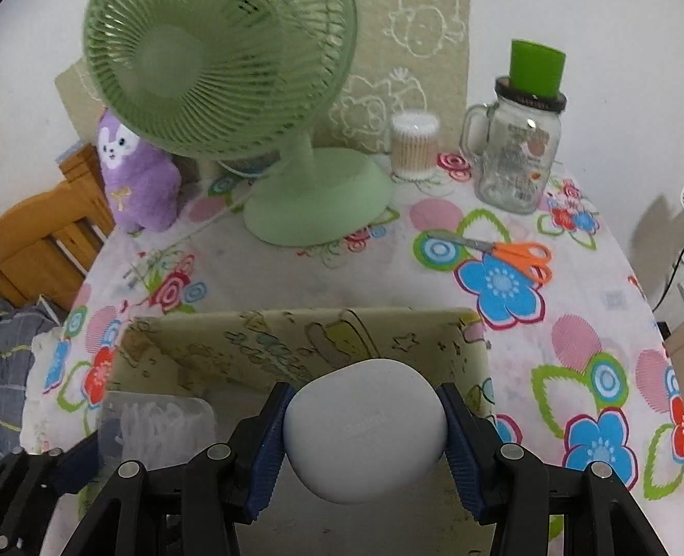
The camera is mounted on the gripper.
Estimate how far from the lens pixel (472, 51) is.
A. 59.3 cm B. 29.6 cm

B

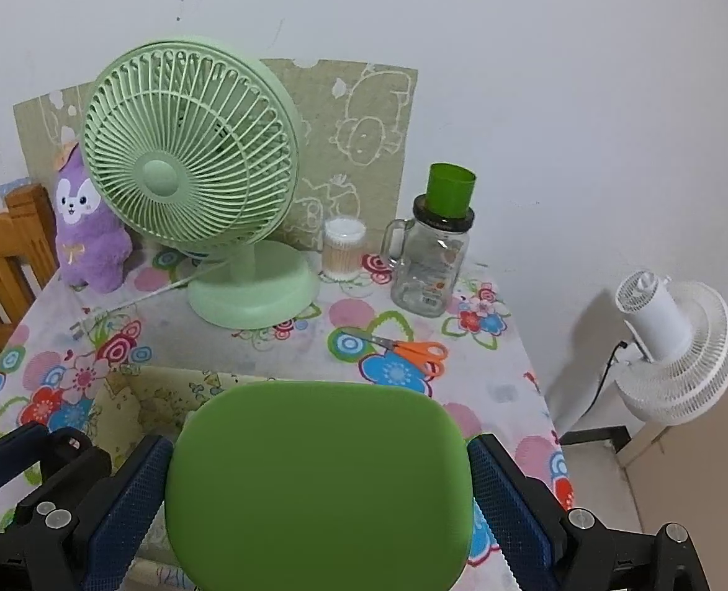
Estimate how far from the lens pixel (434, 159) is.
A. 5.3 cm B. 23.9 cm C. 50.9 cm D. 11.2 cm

C

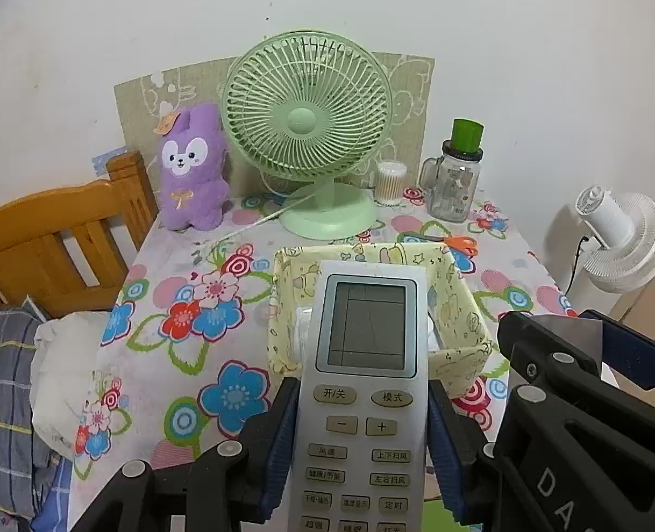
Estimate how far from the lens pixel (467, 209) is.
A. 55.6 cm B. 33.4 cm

A

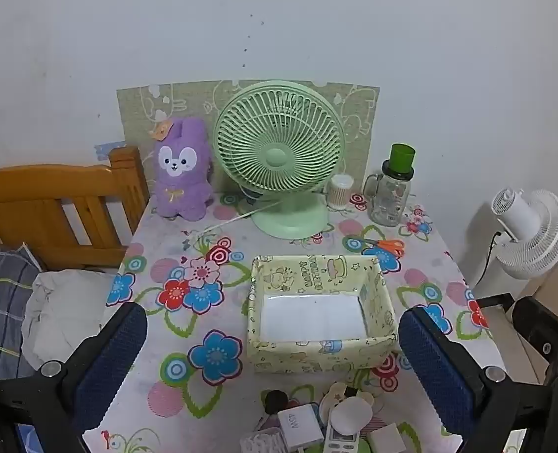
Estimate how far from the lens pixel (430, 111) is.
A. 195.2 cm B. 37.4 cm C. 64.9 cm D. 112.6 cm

C

